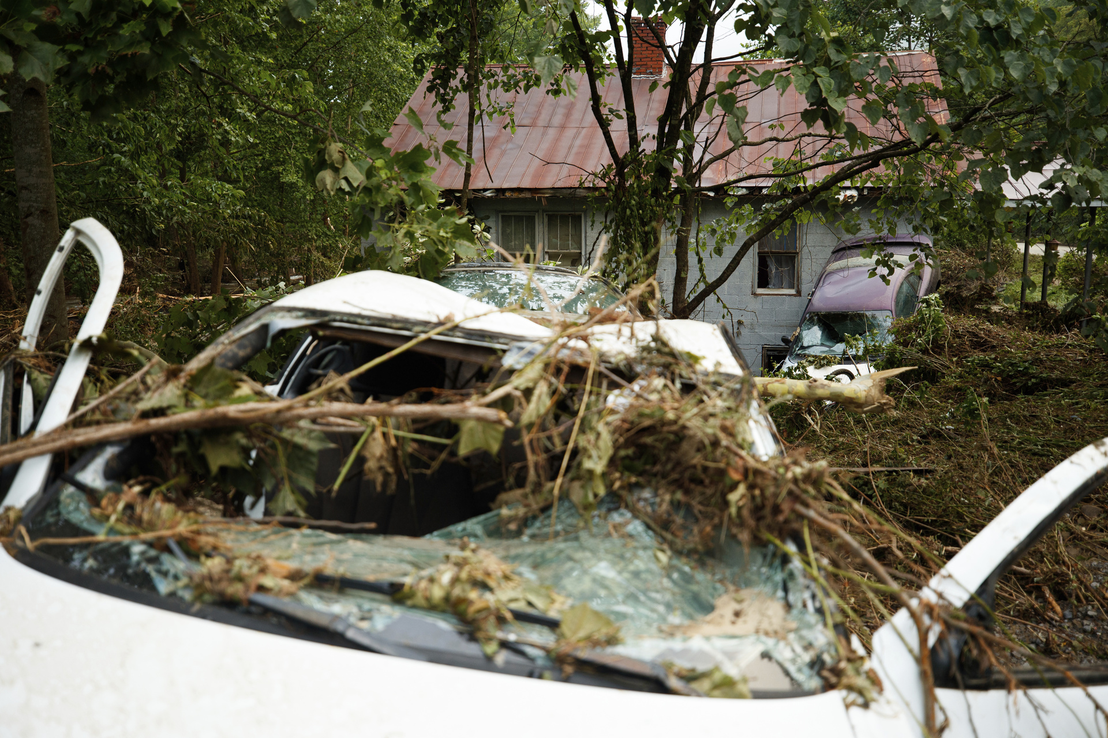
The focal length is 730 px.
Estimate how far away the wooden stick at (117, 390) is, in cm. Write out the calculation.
Edges: (61, 425), (161, 358)
Physical size ≈ 31.2 cm
Size in pixels = sqrt((161 - 61)^2 + (425 - 358)^2) = 120 px
Depth = focal length * physical size / size in pixels = 730 * 31.2 / 120 = 189.8 cm
